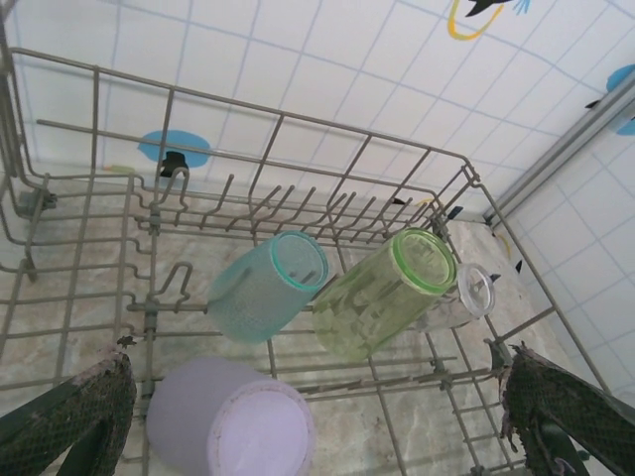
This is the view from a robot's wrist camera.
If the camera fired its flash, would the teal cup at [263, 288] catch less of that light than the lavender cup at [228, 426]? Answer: yes
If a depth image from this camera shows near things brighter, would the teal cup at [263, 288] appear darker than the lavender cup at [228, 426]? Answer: yes
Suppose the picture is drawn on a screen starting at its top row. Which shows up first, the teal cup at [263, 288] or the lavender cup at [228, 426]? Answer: the teal cup
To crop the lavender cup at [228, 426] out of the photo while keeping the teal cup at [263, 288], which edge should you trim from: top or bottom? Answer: bottom
